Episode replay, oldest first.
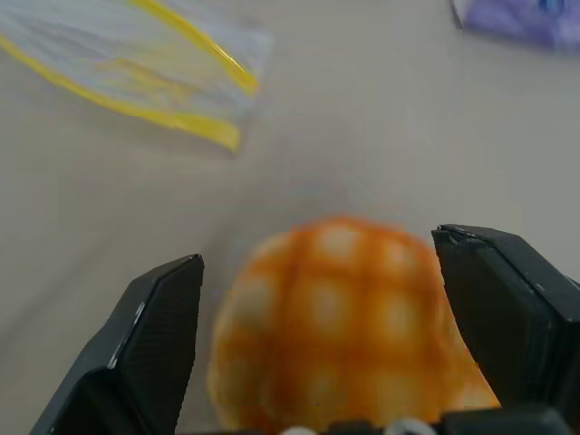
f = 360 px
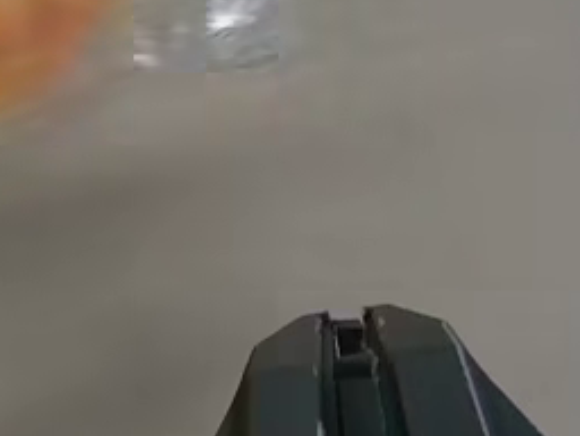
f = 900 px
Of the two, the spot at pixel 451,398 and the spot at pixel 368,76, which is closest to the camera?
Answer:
the spot at pixel 451,398
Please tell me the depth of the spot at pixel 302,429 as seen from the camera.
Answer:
7.1 centimeters
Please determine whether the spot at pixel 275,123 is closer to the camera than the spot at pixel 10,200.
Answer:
no
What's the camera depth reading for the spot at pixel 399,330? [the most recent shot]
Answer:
8.5 centimeters
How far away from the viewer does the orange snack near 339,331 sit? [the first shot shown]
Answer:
8.7 centimeters
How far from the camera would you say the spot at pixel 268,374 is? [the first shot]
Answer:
8.6 centimeters
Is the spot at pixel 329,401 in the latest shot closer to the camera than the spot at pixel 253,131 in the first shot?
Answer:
yes
